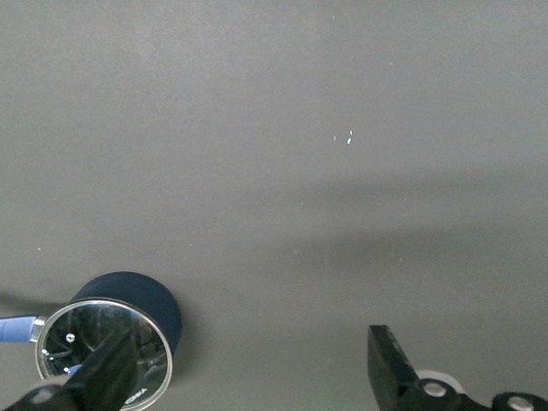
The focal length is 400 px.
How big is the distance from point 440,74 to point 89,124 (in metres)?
0.44

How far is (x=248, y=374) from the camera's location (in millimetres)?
609

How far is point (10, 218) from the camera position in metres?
0.54

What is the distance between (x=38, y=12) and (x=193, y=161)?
24.9 cm

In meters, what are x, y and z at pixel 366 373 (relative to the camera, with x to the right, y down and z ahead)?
(0.142, 0.257, 0.608)

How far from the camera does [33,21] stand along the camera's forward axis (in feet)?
1.54

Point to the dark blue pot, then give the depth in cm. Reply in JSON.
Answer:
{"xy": [142, 295], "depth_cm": 52.9}

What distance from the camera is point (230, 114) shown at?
19.64 inches

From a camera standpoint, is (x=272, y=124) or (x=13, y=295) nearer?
(x=272, y=124)

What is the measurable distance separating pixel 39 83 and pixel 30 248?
223mm

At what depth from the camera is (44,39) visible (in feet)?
1.55

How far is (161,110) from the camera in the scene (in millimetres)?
497

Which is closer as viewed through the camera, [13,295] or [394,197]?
[394,197]

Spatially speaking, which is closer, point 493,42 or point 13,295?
point 493,42

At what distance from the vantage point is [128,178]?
522mm

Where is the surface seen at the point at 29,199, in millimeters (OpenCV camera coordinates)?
(-327, -8, 531)

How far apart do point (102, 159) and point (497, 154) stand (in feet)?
1.69

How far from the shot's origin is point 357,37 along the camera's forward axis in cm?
47.2
